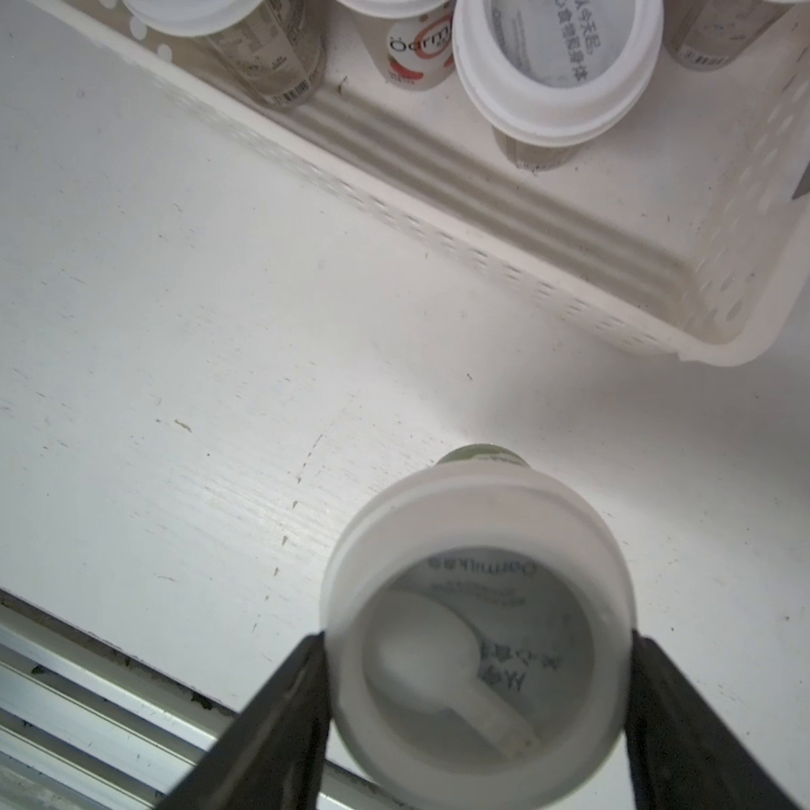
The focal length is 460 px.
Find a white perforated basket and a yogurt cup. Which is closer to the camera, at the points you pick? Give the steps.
White perforated basket: at (665, 240), depth ≈ 23.1 cm
Yogurt cup: at (553, 60), depth ≈ 16.0 cm
Depths: 16.0 < 23.1
Answer: yogurt cup
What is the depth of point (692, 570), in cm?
23.5
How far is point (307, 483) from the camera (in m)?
0.239
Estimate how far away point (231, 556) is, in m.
0.240
